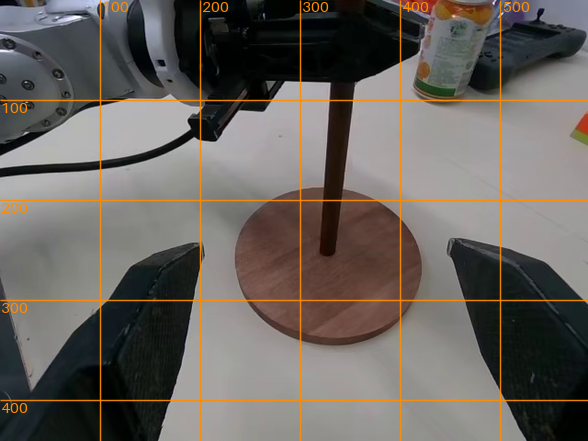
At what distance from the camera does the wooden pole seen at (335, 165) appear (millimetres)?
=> Maybe 216mm.
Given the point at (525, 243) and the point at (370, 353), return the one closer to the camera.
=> The nearer one is the point at (370, 353).
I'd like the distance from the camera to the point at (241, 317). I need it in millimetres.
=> 248mm.
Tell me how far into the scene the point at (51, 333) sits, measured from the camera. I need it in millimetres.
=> Depth: 241mm.
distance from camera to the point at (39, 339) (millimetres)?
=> That's 238mm.
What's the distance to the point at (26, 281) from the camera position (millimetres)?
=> The depth is 269mm.
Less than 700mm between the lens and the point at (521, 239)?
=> Yep
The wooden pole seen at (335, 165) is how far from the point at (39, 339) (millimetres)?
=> 225mm
